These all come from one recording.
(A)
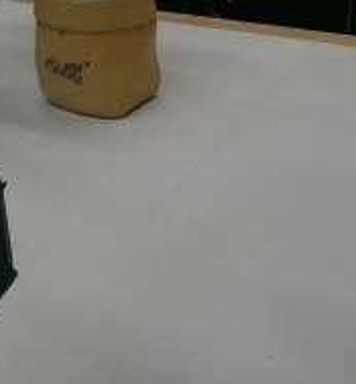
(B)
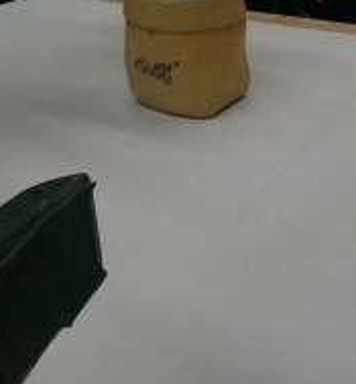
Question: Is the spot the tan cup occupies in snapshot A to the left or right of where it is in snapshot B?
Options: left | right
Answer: left

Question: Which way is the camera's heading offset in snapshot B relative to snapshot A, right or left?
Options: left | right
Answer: left

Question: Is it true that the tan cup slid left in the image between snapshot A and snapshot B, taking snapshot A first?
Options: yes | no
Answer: no

